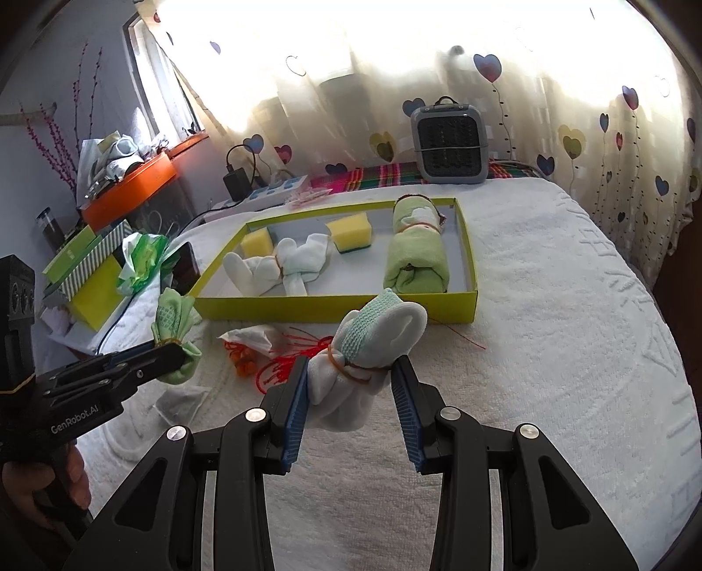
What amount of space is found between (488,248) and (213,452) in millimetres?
275

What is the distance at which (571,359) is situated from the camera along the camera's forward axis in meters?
0.140

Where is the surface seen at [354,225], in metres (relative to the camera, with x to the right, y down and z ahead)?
(0.005, -0.071, 0.274)

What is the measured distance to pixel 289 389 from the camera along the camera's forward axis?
90mm

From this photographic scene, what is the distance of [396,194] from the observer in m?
0.398

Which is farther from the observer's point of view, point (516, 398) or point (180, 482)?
point (516, 398)

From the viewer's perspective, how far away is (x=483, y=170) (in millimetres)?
349

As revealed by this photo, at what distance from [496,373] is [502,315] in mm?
52

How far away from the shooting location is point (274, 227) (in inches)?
13.51

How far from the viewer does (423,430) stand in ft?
0.226

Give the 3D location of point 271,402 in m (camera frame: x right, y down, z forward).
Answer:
(-0.026, 0.036, 0.083)

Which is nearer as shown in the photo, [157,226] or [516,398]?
[516,398]

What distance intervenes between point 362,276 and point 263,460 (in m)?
0.207

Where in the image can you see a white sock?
(373, 338)

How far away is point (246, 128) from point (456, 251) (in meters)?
0.499

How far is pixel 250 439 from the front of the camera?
6.5 cm

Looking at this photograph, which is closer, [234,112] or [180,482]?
[180,482]

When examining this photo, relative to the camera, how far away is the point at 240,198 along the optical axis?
0.534 m
